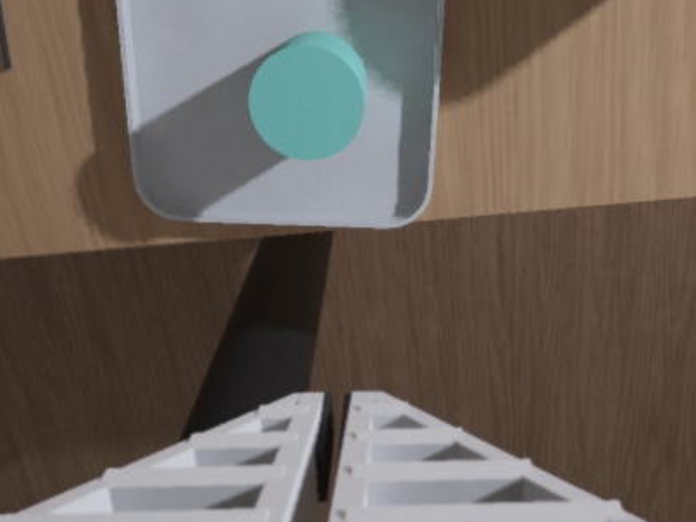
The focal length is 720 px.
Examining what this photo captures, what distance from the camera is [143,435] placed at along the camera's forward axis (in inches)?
62.03

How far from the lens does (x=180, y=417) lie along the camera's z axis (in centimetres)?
155.5

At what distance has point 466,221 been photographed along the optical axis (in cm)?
135.4

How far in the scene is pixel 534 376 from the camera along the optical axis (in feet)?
4.87

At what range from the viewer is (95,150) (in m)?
0.41

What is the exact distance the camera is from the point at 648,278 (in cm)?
138.5

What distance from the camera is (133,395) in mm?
1536

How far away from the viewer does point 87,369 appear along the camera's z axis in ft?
4.97

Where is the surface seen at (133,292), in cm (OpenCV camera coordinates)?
(-41.6, 6.0, 144.1)
